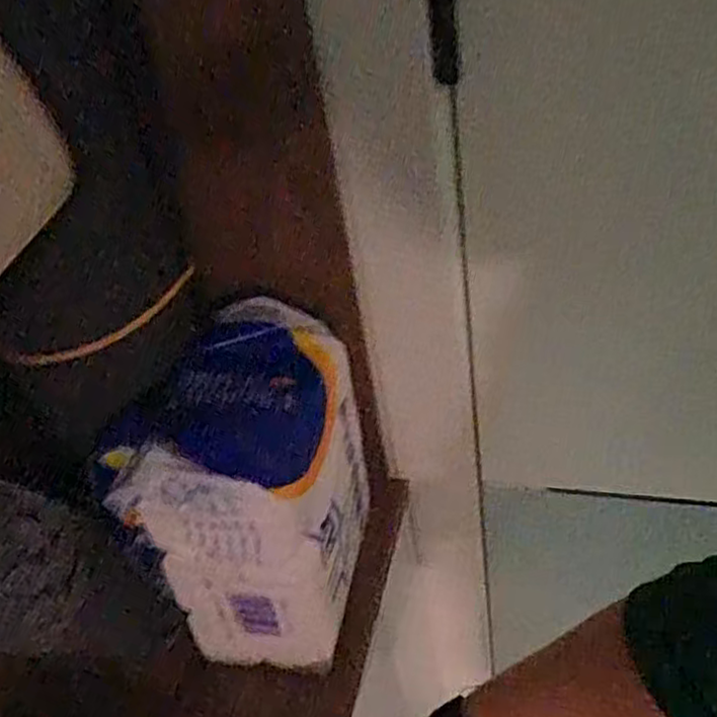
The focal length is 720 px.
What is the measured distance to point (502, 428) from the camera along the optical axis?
650 mm

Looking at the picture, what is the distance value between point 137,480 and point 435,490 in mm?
342

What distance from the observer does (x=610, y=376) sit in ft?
1.973

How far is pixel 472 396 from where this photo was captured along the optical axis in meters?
0.635

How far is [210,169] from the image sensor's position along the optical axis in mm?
488

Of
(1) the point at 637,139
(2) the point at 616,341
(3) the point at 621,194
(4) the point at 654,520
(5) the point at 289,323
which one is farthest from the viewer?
(4) the point at 654,520

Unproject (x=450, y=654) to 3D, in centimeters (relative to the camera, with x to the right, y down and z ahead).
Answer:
(10.1, 32.5, 78.8)

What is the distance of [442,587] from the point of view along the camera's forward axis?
75.9cm

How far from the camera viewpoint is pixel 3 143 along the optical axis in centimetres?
33.3

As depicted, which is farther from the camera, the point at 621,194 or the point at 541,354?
the point at 541,354

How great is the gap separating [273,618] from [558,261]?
0.324m

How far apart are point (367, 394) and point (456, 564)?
228mm

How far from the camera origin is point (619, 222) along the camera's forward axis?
475 mm

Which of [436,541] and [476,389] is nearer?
[476,389]

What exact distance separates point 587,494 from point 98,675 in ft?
1.422

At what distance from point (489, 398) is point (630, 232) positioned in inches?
7.99

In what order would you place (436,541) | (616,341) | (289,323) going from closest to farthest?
(289,323) → (616,341) → (436,541)

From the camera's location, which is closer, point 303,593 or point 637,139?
point 637,139

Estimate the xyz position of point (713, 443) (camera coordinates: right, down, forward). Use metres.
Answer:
(0.305, 0.073, 0.617)

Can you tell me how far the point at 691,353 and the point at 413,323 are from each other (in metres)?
0.221

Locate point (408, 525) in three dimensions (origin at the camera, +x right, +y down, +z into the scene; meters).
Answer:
(0.050, 0.167, 0.722)

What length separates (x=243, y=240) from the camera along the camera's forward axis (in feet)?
1.751

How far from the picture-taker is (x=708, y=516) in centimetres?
62.8
